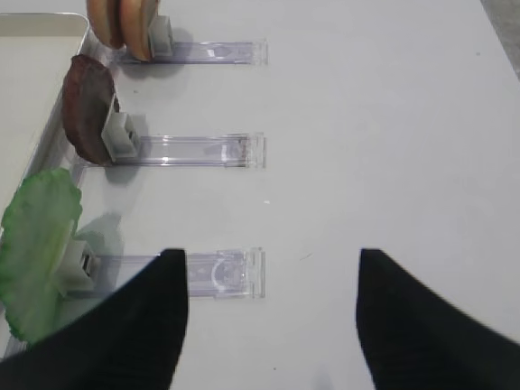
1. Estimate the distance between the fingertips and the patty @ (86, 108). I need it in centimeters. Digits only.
25
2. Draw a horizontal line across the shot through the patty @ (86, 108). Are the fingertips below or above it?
below
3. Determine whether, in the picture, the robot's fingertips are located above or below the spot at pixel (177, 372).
above
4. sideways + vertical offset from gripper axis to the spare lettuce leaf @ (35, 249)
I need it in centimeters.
left: 14, down: 6
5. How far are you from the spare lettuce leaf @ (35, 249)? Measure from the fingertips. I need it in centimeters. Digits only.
19
